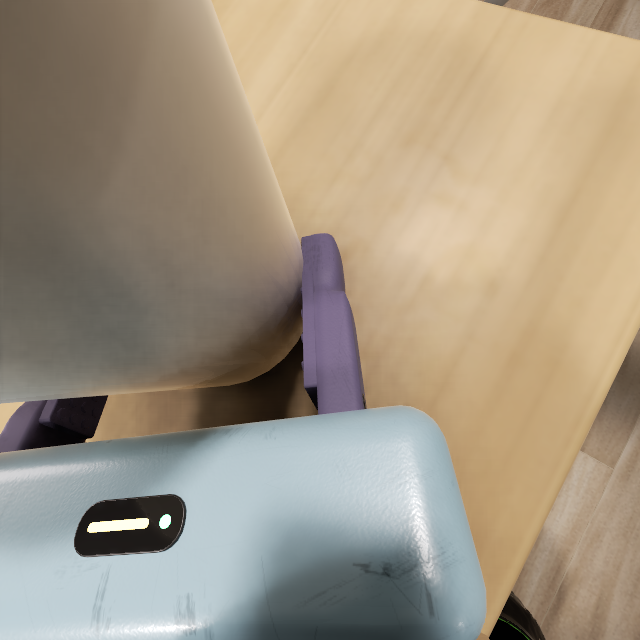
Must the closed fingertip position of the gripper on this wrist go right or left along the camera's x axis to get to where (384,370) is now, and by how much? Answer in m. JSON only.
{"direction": "right", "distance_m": 0.030}

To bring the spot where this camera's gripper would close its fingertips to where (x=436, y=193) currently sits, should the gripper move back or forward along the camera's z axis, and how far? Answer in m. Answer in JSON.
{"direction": "forward", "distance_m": 0.020}

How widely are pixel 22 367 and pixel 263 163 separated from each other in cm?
4.6

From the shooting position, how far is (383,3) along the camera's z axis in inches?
6.44

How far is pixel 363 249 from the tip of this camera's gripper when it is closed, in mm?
31

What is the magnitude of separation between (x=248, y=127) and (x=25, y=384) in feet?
0.150

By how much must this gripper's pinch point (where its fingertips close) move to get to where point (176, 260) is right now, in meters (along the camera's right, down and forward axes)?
(-0.012, 0.016, -0.076)

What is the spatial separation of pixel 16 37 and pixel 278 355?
0.094 metres

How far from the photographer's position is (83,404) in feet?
0.319

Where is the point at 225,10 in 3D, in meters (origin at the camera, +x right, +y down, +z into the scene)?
(-0.052, -0.169, 0.180)

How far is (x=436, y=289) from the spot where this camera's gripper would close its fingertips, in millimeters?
53

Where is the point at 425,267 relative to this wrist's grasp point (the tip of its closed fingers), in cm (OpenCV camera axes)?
(4.7, 0.2, 1.4)

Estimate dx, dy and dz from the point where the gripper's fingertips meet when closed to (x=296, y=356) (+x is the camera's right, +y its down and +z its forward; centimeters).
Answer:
(-0.4, 3.8, 1.5)

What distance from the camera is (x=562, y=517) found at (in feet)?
2.778

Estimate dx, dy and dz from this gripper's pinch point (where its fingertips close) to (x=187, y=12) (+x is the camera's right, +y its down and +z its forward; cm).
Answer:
(-0.7, -0.7, -8.4)

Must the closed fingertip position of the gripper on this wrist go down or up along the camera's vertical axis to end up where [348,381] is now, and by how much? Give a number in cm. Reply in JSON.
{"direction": "down", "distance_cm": 3.7}

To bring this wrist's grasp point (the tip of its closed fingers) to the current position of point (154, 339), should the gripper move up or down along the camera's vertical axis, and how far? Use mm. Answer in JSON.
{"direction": "down", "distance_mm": 26}

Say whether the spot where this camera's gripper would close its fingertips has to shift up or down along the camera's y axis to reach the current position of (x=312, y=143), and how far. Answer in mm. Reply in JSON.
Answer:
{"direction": "up", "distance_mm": 58}

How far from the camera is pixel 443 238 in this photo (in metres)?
0.132

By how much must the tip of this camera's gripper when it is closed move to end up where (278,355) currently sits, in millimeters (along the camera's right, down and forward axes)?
(-8, 35, -8)
